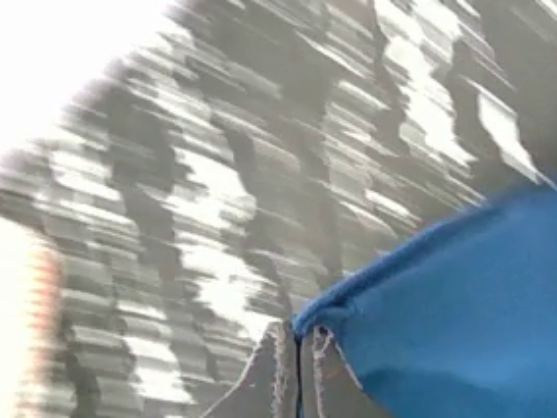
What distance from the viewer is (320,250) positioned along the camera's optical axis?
0.579m

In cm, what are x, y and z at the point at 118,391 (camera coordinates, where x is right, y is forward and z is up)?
(-14.8, 71.0, -16.9)

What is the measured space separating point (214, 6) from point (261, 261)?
237 mm

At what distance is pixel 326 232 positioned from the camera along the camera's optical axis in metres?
0.577

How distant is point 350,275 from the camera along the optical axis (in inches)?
21.99

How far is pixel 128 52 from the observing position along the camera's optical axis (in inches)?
29.34

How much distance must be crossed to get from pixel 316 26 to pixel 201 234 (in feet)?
0.654

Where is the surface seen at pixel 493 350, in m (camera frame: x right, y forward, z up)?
(0.129, 0.453, -0.085)

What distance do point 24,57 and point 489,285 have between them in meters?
0.464

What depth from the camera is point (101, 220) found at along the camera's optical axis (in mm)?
760

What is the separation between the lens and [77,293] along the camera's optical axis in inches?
30.29

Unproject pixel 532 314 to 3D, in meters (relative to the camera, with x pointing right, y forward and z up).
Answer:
(0.151, 0.447, -0.063)

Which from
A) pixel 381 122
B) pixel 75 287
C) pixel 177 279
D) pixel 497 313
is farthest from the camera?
pixel 75 287

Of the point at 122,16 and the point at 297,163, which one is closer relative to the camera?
the point at 297,163

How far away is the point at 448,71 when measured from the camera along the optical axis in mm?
527

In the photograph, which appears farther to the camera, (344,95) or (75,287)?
(75,287)

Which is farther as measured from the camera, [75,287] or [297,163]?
[75,287]

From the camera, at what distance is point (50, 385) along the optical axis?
2.527 ft

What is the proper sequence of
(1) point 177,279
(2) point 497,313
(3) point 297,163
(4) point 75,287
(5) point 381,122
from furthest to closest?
(4) point 75,287 → (1) point 177,279 → (3) point 297,163 → (5) point 381,122 → (2) point 497,313

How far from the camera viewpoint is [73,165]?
801mm

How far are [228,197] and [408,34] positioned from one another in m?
0.202

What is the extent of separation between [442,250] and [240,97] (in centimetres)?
24.6

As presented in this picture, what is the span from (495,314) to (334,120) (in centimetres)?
20.3
